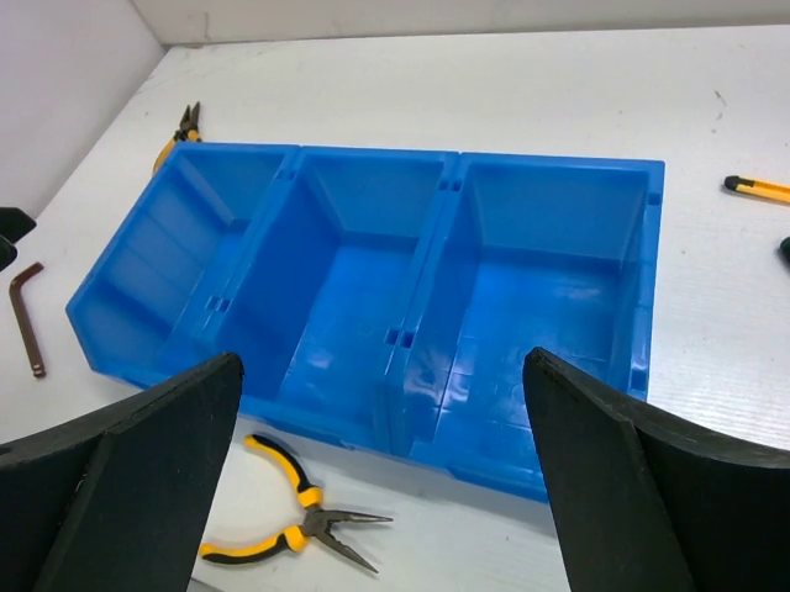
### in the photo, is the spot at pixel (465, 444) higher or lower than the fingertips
Lower

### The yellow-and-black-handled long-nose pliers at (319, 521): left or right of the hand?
Left

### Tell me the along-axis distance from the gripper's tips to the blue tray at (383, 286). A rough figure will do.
About 24 cm

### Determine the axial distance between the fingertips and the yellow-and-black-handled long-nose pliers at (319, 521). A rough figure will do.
About 3 cm

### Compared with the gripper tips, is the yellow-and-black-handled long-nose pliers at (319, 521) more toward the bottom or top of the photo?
Bottom

